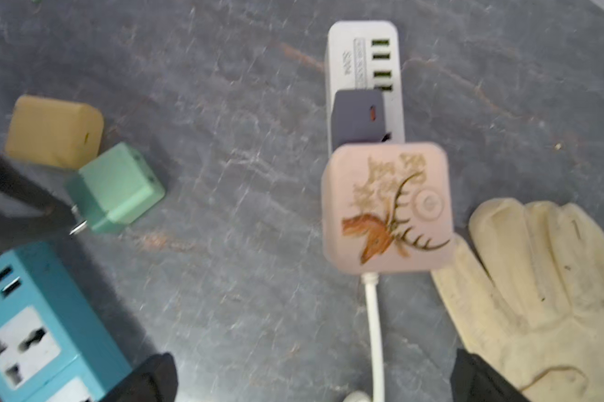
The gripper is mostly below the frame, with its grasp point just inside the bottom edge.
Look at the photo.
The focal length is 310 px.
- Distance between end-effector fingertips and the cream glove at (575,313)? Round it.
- About 23 centimeters.
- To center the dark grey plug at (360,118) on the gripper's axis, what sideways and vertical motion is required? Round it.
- Right by 3 centimeters, up by 5 centimeters.
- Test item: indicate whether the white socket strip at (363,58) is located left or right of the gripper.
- Right.
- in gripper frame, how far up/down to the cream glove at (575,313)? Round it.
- Down by 8 centimeters.
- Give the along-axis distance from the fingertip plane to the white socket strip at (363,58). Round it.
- About 17 centimeters.
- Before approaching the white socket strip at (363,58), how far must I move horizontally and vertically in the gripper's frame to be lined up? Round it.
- Right by 4 centimeters, up by 7 centimeters.
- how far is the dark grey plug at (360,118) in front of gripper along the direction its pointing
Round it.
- About 11 centimeters.
